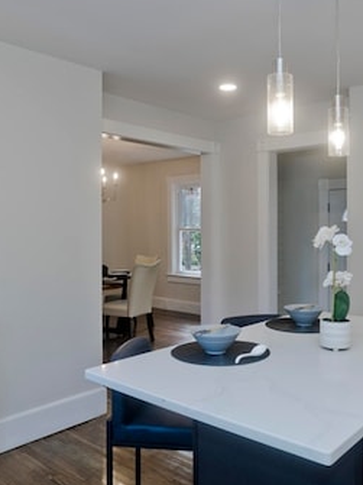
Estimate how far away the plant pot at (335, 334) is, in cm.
186.2
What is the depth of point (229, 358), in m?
1.805
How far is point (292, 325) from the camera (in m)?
2.335
